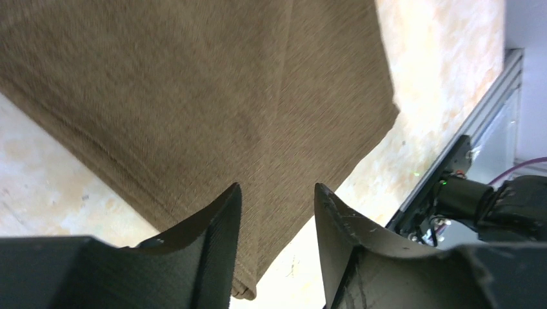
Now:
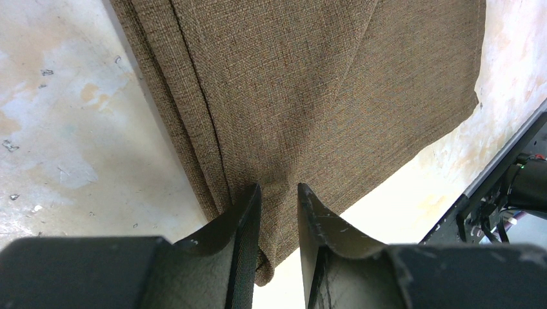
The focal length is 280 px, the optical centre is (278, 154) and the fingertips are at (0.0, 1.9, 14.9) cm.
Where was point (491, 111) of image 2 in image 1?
[413, 144]
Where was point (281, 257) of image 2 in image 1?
[261, 273]
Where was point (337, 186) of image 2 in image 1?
[291, 213]
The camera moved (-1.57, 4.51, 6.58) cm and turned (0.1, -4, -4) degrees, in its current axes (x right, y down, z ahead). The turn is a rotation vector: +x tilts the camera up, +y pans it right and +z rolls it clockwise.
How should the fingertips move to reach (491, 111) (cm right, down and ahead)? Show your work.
In image 1: (413, 144)
Lens distortion: small
Without the rotation = (413, 144) rotated by (-0.1, 4, 4) degrees = (438, 155)
Parallax in x = 438 - 491 = -53 px
Pixels from centre = 438 - 278 = 160 px
Depth = (focal length * move right - pixels from centre * move ahead) / parallax = (280 * (-1.57) - 160 * 6.58) / (-53) = (-439.6 - 1052.8) / (-53) = -1492.4 / (-53) = 28.2 cm
Right of the camera ~ 21.8 cm
Down from the camera ~ -4.4 cm
Offset = (right, down, depth) - fingertips = (21.8, -4.4, 28.2) - (0.0, 1.9, 14.9) = (21.8, -6.3, 13.3) cm
Between the fingers? no
